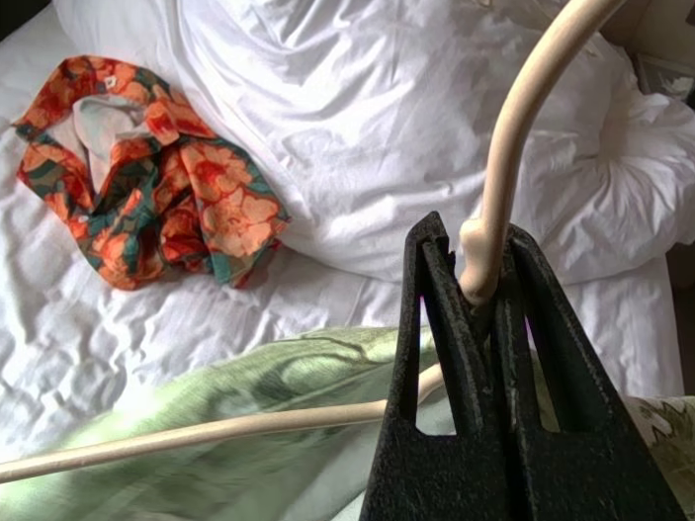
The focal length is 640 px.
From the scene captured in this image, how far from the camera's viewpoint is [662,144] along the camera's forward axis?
38.89 inches

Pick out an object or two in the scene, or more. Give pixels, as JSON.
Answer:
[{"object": "hanger", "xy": [533, 71]}]

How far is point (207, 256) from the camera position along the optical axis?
2.707ft

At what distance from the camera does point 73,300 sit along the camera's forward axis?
2.672 ft

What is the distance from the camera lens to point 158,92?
0.90 m

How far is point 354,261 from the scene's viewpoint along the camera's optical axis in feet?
2.85

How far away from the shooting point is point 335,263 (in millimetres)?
881

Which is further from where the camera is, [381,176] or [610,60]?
[610,60]

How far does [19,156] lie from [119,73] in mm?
180

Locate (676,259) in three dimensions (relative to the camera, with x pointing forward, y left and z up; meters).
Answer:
(1.555, -0.850, 0.003)

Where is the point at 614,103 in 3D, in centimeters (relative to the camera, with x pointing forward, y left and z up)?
(99.5, -43.6, 25.8)

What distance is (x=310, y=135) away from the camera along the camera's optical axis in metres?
0.82

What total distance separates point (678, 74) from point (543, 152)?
2.931 ft

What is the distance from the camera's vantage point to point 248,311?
32.90 inches

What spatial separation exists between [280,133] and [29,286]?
1.160 ft

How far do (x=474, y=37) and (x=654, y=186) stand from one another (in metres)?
0.37

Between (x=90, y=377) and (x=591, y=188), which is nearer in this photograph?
(x=90, y=377)

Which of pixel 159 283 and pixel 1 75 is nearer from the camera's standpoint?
pixel 159 283
